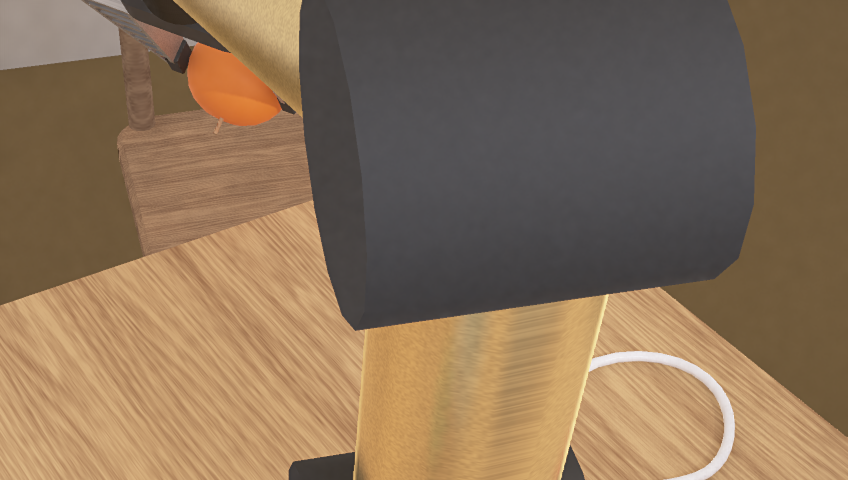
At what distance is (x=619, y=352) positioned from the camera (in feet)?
3.128

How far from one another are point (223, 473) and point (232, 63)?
0.254 meters

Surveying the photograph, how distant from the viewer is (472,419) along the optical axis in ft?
1.532

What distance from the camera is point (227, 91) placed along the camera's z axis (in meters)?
1.015

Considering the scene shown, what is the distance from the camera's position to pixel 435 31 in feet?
1.268

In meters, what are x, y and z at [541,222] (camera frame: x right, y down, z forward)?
(0.026, -0.004, 0.389)

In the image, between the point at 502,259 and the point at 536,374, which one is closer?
the point at 502,259

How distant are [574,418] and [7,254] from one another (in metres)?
2.070

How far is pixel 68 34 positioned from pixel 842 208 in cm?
127.2

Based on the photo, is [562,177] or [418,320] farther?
[418,320]

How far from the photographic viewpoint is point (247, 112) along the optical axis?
102.4 cm

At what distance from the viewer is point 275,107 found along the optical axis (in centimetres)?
103.2

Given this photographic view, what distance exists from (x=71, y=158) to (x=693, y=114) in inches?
93.41

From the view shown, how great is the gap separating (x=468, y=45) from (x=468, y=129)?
0.76 inches

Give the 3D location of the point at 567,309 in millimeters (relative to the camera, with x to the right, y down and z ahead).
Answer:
(35, 17, 434)

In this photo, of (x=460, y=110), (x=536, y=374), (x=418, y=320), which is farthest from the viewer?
(x=536, y=374)

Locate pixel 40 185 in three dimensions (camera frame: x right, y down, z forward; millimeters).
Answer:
(-569, -81, 2623)

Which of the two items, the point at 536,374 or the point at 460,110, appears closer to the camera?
the point at 460,110

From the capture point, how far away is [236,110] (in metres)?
1.023

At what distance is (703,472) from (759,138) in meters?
1.920

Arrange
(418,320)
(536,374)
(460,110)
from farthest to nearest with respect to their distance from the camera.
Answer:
(536,374)
(418,320)
(460,110)

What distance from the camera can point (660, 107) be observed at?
38.9 centimetres

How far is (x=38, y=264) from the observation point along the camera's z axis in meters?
2.459
